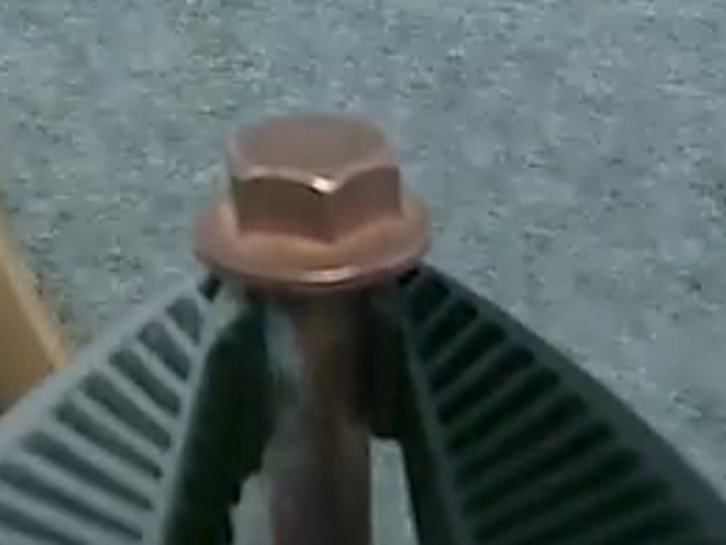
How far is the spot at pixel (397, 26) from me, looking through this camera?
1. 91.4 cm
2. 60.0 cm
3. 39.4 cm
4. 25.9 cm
3. 39.4 cm
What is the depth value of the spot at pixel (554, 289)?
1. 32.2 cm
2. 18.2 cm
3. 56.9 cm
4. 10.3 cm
1. 32.2 cm
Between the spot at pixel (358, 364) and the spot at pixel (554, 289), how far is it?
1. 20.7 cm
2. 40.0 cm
1. 20.7 cm
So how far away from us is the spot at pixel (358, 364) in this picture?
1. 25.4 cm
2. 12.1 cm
2. 12.1 cm
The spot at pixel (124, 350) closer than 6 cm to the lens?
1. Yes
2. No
2. No
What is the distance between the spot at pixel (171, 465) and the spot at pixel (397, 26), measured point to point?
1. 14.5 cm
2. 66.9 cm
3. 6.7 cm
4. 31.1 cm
4. 31.1 cm
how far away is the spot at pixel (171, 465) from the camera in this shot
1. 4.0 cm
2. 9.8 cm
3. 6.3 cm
2. 9.8 cm
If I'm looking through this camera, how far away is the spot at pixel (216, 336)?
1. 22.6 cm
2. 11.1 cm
2. 11.1 cm
